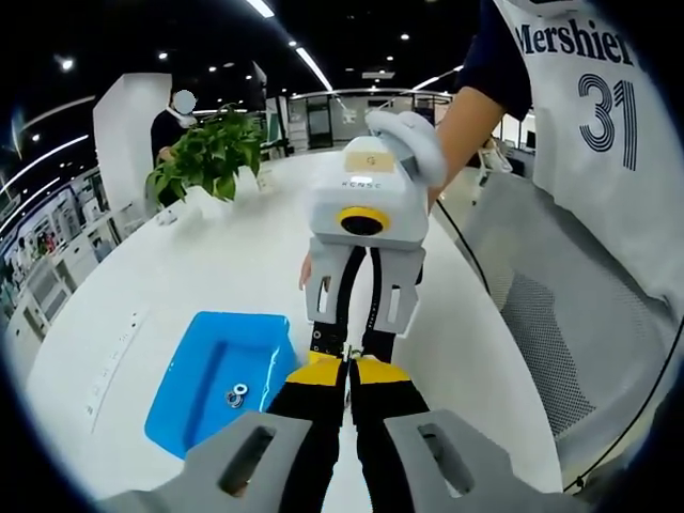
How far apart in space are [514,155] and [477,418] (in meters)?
4.88

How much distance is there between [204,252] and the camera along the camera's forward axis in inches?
17.68

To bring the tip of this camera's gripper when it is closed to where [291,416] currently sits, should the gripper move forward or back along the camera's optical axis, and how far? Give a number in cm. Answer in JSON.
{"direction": "back", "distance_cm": 5.8}

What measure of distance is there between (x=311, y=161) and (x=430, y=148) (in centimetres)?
133.6

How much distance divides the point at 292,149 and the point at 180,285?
6.25 metres

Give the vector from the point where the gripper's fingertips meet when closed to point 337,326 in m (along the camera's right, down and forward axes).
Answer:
(-0.010, -0.010, 0.039)

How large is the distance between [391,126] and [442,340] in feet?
0.73

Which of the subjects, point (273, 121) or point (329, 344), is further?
point (273, 121)

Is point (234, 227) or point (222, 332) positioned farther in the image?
point (234, 227)

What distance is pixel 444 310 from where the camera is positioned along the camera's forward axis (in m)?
0.27

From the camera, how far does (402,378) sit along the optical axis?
0.278ft

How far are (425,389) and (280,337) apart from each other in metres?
0.15

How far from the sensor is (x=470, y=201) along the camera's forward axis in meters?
2.60

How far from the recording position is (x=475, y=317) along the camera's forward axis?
0.819 feet

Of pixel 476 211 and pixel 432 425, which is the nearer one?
pixel 432 425

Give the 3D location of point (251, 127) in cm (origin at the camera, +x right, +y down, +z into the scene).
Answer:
(-27.9, -38.6, 54.8)

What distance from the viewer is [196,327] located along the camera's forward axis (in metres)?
0.21

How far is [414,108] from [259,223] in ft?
20.43

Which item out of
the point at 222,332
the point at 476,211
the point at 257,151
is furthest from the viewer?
the point at 257,151

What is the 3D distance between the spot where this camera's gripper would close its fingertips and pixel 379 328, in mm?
39

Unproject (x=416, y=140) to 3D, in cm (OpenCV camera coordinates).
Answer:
(4.2, -7.0, 11.8)

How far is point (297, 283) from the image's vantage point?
34.0 centimetres

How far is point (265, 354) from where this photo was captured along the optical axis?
0.23m

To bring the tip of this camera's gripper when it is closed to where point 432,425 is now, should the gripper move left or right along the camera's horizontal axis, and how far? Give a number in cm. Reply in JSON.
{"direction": "right", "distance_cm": 2.2}

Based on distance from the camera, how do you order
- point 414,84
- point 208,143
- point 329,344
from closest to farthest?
point 329,344, point 208,143, point 414,84

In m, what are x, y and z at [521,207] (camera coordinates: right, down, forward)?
(0.285, -0.081, 0.279)

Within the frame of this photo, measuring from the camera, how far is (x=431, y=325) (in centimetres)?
25.2
